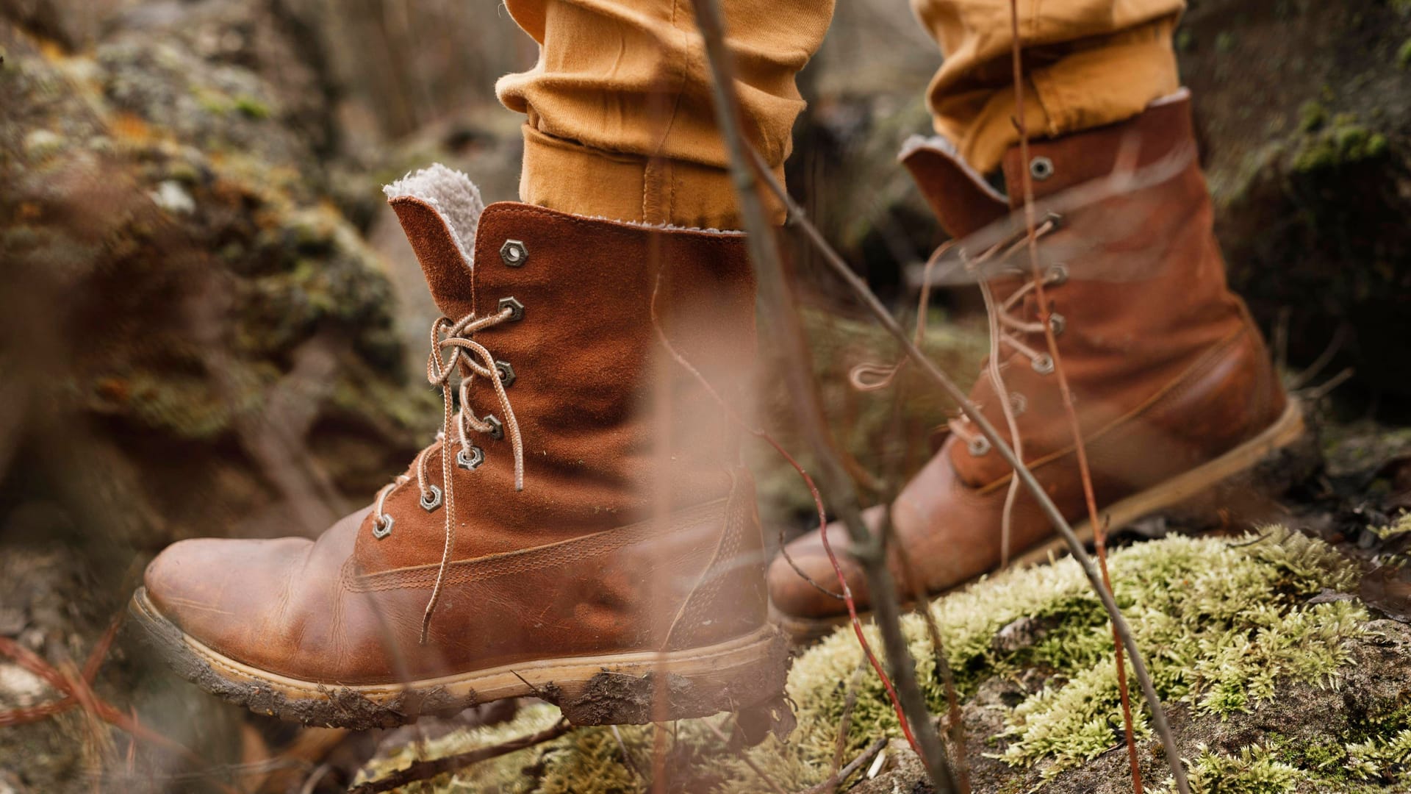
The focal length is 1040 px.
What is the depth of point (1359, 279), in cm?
67.3
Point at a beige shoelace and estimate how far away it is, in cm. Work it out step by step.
Pixel: (998, 341)
Opposite edges: (995, 245), (1001, 564)
Size in the image = √((1001 - 995)² + (564 - 245)²) = 319 px
Real size ≈ 17.8 cm
Depth = focal length · real size / size in the image = 1040 · 17.8 / 319 = 58.0 cm
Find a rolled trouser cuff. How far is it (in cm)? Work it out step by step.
Pixel: (633, 187)
Opposite edges: (525, 167), (785, 212)
Size in the image = √((785 - 525)² + (212 - 167)²) = 264 px
Real size ≈ 10.9 cm
Depth = focal length · real size / size in the image = 1040 · 10.9 / 264 = 42.9 cm
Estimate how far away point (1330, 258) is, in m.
0.694
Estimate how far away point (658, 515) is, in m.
0.455
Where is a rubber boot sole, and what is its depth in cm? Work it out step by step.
Pixel: (541, 678)
Opposite edges: (168, 662), (783, 684)
Size in the image = √((783 - 168)² + (684 - 662)²) = 615 px
Real size ≈ 27.0 cm
Depth = focal length · real size / size in the image = 1040 · 27.0 / 615 = 45.7 cm
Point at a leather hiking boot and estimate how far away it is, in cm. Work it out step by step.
Pixel: (504, 550)
Opposite edges: (273, 714), (752, 290)
Size in the image = √((752 - 273)² + (714 - 290)²) = 640 px
Real size ≈ 28.2 cm
Depth = focal length · real size / size in the image = 1040 · 28.2 / 640 = 45.8 cm
